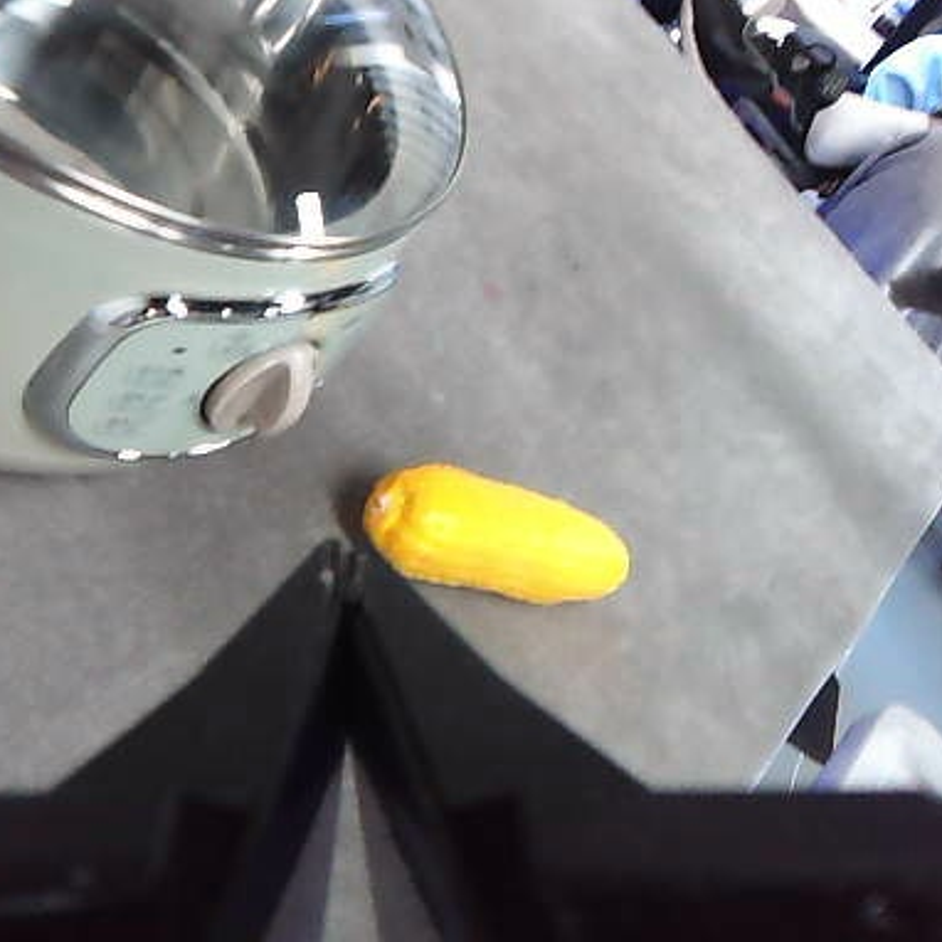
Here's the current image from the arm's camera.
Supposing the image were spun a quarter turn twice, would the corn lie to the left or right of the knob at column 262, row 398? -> left
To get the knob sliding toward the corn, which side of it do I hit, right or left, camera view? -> left
